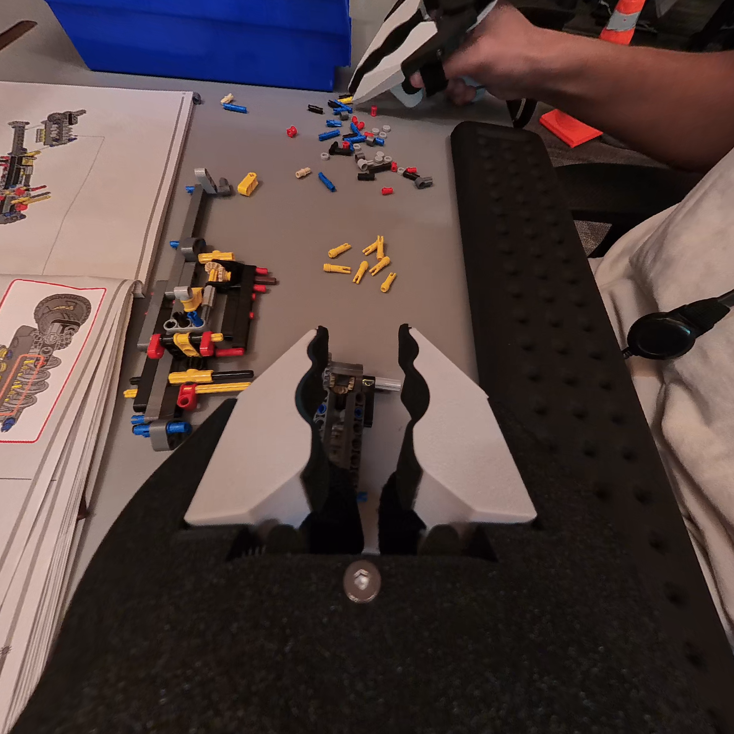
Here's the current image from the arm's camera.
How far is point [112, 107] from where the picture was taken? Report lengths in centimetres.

30.3 centimetres

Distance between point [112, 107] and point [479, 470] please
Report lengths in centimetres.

45.6 centimetres

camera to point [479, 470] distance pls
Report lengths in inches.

2.9 inches

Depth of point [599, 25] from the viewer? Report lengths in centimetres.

249.2 centimetres

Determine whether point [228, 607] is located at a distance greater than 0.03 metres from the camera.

yes

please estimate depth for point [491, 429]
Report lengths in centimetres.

8.4 centimetres

